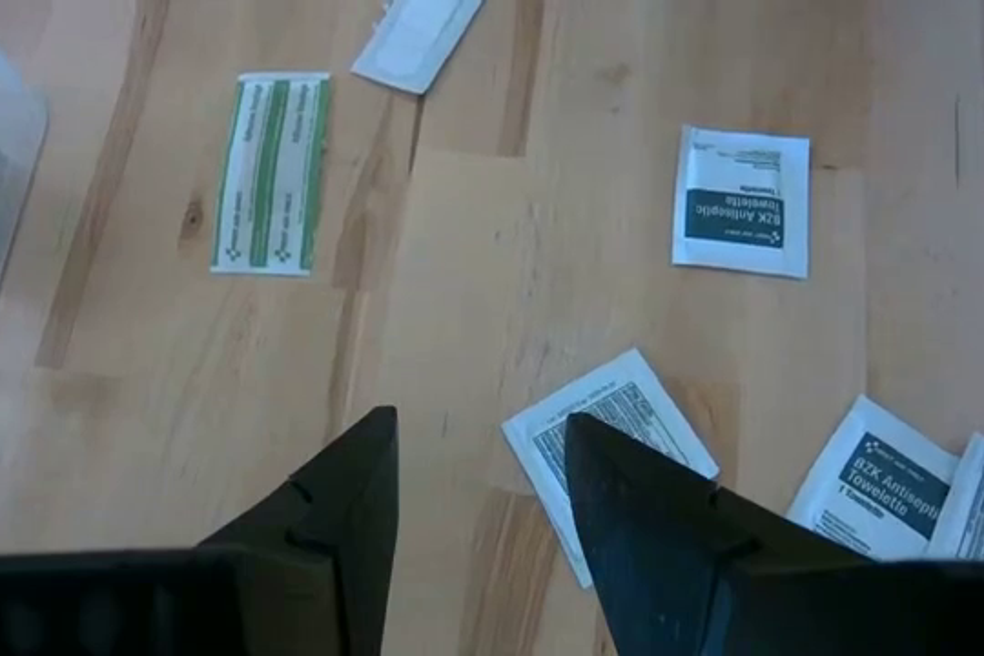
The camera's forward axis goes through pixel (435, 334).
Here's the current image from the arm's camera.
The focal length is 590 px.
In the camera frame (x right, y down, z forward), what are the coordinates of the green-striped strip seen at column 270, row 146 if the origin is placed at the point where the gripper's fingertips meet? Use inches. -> (-3.1, -3.8, 5.2)
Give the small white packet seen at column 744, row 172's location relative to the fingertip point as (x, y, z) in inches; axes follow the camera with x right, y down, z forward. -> (4.3, -3.2, 4.6)
